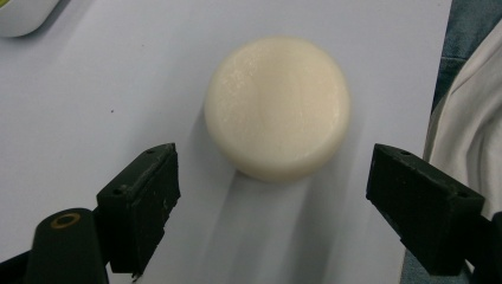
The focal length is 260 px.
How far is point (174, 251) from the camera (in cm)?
13.4
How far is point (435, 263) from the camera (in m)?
0.067
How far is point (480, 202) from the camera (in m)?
0.062
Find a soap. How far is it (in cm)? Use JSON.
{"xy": [277, 103], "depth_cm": 10.9}
